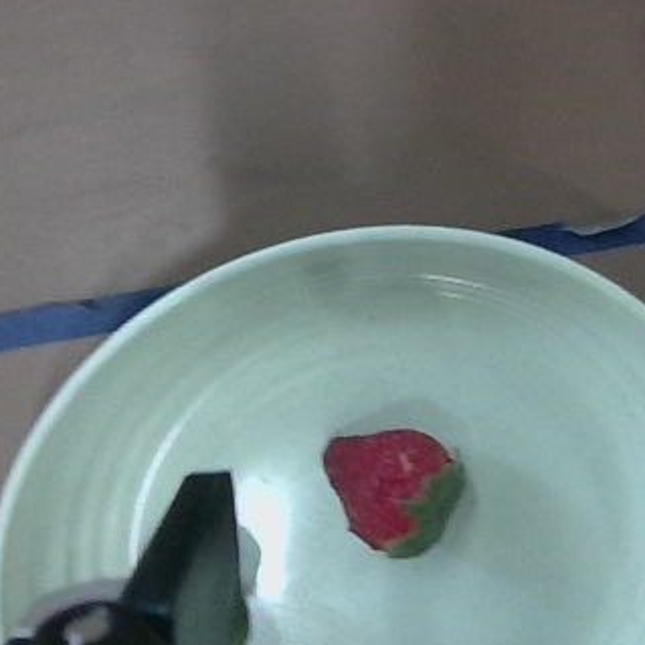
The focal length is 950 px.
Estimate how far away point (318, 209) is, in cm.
24.0
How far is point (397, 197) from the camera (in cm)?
24.2
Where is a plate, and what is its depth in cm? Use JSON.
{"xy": [577, 613], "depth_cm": 27.4}
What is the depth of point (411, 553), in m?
0.234
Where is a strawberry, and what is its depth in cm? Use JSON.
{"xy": [397, 482], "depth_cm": 22.8}
